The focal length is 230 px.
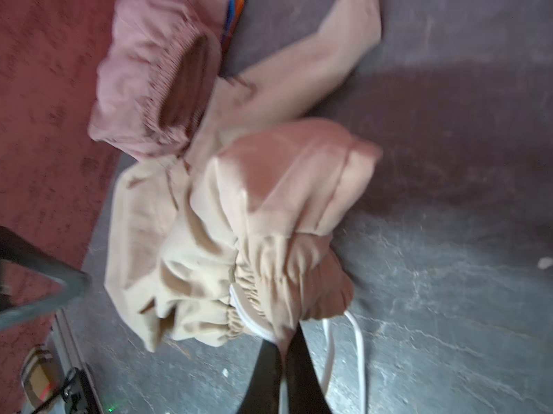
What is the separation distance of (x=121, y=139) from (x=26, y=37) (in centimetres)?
26.9

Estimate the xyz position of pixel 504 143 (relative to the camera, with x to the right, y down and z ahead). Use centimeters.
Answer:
(15.7, -4.1, 15.7)

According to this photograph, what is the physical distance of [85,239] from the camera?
574 millimetres

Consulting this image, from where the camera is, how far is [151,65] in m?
0.316

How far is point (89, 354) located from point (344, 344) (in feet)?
1.625

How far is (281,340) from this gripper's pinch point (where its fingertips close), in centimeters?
1.7

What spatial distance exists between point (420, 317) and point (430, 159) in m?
0.112

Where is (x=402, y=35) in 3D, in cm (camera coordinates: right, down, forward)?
(11.5, -14.7, 20.8)

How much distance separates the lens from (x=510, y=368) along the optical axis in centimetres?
14.0

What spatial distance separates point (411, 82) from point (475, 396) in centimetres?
21.8

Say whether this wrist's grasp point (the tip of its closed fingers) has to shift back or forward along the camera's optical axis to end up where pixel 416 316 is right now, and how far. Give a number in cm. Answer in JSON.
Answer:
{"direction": "forward", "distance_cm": 7.5}

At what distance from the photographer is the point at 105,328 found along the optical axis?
42.6 centimetres

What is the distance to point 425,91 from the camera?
0.190 metres

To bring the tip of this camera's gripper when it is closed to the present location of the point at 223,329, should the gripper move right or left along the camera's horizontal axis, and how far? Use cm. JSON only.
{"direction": "left", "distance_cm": 3.7}

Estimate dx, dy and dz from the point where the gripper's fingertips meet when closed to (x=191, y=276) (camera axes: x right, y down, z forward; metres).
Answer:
(-0.054, -0.007, 0.054)

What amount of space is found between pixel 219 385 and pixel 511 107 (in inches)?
13.80

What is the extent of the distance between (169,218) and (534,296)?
1.007 feet

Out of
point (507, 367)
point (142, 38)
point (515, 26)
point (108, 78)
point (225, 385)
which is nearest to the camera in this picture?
point (507, 367)

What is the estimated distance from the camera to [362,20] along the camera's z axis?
221 mm

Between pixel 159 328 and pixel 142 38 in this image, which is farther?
pixel 142 38

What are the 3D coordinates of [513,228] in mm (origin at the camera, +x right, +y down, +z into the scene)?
(153, 13, 148)

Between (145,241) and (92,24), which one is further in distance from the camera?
(92,24)

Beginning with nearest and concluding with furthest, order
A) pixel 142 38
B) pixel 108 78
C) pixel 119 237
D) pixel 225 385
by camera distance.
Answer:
1. pixel 225 385
2. pixel 119 237
3. pixel 142 38
4. pixel 108 78

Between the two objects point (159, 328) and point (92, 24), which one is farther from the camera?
point (92, 24)

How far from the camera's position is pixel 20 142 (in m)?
0.444

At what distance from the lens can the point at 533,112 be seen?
0.151 metres

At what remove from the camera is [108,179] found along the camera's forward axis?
0.571 m
